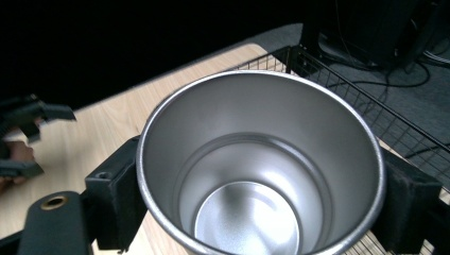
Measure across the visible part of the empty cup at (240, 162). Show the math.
True span ≈ 6.8 cm
Edge pixels: (137, 162), (383, 162)
Span in the image = 383 − 137 = 246 px
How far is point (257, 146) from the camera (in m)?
0.107
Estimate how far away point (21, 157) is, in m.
0.331
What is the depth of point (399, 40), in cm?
132.9
